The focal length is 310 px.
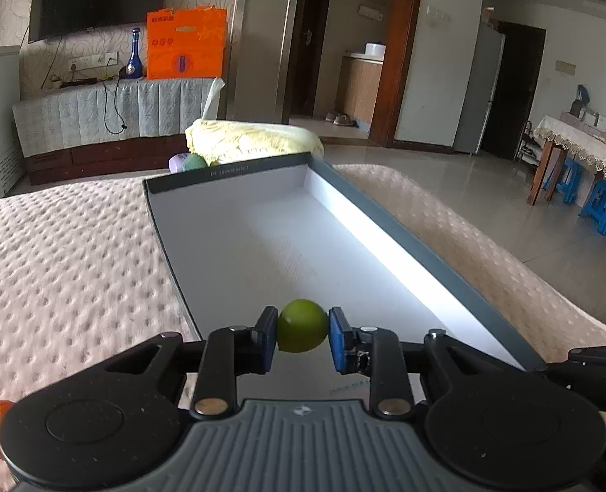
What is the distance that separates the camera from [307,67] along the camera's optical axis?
3.020 m

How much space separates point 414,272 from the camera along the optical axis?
0.241 metres

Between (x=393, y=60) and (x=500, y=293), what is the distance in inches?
99.87

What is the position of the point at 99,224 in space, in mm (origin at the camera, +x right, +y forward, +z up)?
(-234, 300, 24)

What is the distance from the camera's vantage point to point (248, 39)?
5.400 ft

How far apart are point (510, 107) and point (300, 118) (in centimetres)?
274.2

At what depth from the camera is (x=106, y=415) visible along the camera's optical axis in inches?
1.92

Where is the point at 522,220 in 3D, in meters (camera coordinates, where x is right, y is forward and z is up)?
(1.650, 1.894, 0.189)

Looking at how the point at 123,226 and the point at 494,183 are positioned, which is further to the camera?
the point at 494,183

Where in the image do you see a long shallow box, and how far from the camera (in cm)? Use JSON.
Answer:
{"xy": [408, 247], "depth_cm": 24.1}

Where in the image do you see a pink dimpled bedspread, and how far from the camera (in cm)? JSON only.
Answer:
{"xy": [55, 252], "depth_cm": 24.9}

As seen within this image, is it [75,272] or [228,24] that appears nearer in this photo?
[75,272]

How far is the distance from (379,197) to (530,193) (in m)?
2.583

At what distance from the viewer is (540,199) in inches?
95.74

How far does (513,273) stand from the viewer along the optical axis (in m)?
0.317

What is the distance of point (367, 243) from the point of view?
0.279 meters

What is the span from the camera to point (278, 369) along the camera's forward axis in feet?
0.574

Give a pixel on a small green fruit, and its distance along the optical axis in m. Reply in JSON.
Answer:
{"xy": [302, 325], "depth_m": 0.136}

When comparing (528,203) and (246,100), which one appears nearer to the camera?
(246,100)

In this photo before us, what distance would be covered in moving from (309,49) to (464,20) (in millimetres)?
1695
